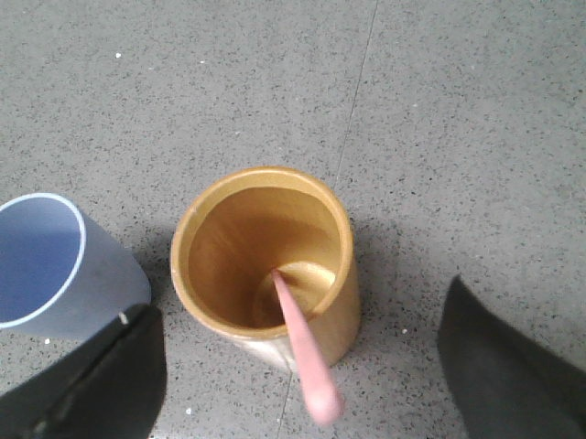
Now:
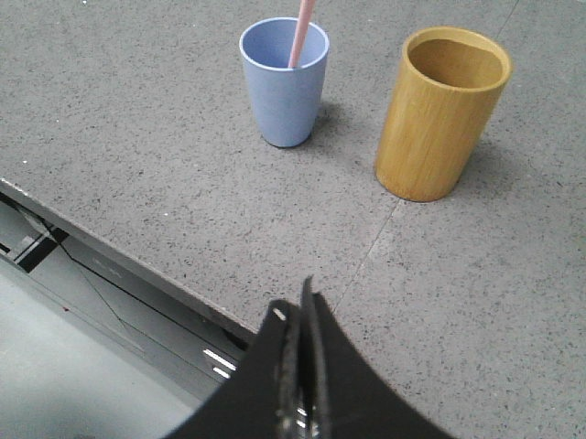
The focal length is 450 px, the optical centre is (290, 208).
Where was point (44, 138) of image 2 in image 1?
out of view
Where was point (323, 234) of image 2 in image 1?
out of view
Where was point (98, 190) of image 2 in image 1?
out of view
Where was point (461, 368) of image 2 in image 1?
out of view
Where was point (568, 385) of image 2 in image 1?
out of view
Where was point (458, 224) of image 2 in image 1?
[376, 395]
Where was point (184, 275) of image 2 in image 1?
out of view
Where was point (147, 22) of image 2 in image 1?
out of view
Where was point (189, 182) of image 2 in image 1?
out of view
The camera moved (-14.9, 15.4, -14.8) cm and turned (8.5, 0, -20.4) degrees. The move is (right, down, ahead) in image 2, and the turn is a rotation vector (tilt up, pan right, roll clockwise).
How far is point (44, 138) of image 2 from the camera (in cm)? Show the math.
In image 1: out of view, so can't triangulate
Depth ~ 47.2 cm
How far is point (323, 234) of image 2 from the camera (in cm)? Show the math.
In image 1: out of view, so can't triangulate
Depth ~ 40.3 cm
